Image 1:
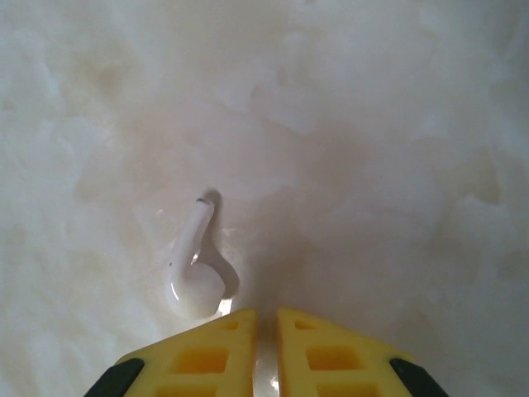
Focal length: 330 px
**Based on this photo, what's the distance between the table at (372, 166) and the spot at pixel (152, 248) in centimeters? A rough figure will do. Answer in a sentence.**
The actual distance between the table at (372, 166) and the spot at pixel (152, 248) is close to 7cm.

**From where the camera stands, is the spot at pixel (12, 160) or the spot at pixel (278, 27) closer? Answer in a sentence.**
Between the spot at pixel (12, 160) and the spot at pixel (278, 27), the lens is nearest to the spot at pixel (278, 27).

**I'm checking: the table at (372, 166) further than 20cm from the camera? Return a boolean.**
False

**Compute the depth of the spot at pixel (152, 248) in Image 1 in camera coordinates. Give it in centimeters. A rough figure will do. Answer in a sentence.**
Seen from the camera, the spot at pixel (152, 248) in Image 1 lies at a depth of 10cm.

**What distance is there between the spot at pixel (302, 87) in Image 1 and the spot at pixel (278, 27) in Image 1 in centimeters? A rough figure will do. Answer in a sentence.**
The distance separating the spot at pixel (302, 87) in Image 1 and the spot at pixel (278, 27) in Image 1 is roughly 2cm.

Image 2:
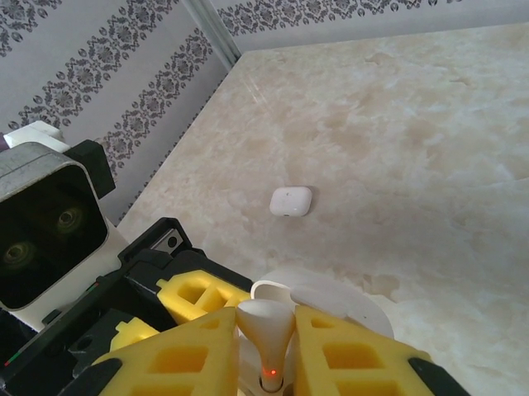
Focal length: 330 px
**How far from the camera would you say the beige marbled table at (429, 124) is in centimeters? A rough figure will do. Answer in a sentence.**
In camera coordinates, the beige marbled table at (429, 124) has a depth of 43cm.

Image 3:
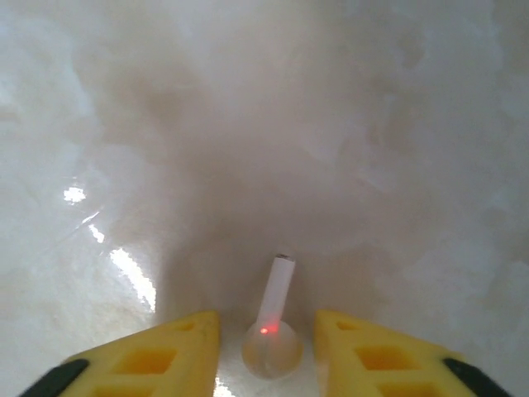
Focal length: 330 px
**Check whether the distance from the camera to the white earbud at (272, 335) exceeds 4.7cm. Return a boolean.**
True

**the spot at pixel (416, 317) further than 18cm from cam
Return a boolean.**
False

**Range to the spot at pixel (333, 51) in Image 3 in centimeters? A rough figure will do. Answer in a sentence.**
The estimated depth of the spot at pixel (333, 51) in Image 3 from the camera is 8cm.

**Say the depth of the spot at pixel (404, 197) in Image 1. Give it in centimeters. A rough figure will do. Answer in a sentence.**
The distance from the camera to the spot at pixel (404, 197) in Image 1 is 8cm.

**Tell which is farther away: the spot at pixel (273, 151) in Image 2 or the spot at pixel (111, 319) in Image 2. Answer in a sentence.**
Measured from the camera, the farther of the spot at pixel (273, 151) in Image 2 and the spot at pixel (111, 319) in Image 2 is the spot at pixel (273, 151) in Image 2.

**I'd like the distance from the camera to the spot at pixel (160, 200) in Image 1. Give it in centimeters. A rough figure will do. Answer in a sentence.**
Seen from the camera, the spot at pixel (160, 200) in Image 1 lies at a depth of 10cm.

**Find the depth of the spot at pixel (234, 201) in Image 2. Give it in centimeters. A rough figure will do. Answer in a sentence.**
The spot at pixel (234, 201) in Image 2 appears at a camera distance of 53cm.

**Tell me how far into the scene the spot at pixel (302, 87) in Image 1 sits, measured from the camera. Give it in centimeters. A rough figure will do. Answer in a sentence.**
From where the picture was taken, the spot at pixel (302, 87) in Image 1 is about 9cm away.

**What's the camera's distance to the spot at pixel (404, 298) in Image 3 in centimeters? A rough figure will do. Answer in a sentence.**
The distance from the camera to the spot at pixel (404, 298) in Image 3 is 9cm.

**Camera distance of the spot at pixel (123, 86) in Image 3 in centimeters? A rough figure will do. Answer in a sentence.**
The distance between the lens and the spot at pixel (123, 86) in Image 3 is 8cm.

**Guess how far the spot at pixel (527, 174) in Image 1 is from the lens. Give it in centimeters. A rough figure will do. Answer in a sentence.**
From the lens, the spot at pixel (527, 174) in Image 1 is about 8cm away.

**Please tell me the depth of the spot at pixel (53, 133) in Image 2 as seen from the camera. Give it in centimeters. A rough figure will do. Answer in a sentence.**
The spot at pixel (53, 133) in Image 2 appears at a camera distance of 13cm.

